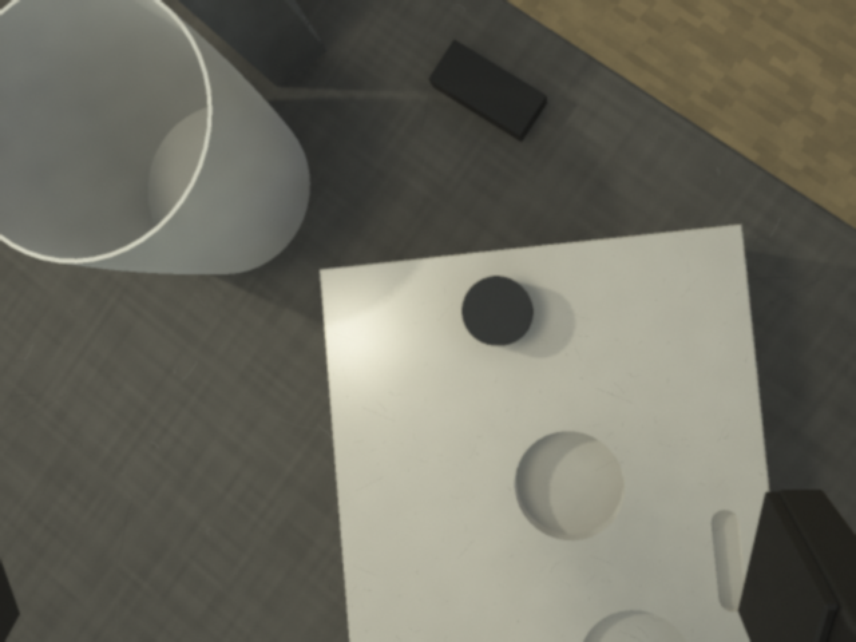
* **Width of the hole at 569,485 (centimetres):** 4.1cm
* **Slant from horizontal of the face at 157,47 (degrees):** 87 degrees
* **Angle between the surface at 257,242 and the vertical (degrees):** 4 degrees
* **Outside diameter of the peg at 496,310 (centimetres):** 2.6cm
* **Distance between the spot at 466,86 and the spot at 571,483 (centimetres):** 18.1cm
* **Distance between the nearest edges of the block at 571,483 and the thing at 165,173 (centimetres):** 3.4cm
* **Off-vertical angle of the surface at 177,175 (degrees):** 90 degrees
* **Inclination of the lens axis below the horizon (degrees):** 80 degrees
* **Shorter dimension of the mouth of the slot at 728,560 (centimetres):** 1.0cm
